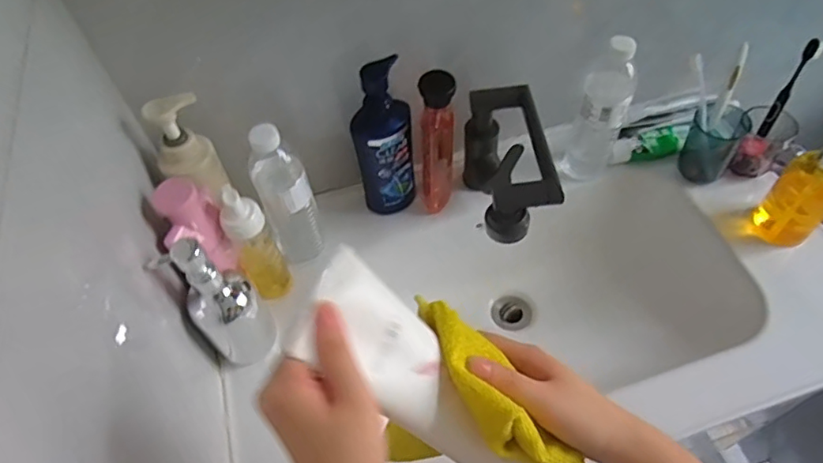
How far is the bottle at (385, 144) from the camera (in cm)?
73.3
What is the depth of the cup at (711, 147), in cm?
81.2
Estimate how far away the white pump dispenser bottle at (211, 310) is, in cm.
61.3
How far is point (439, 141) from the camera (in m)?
0.73
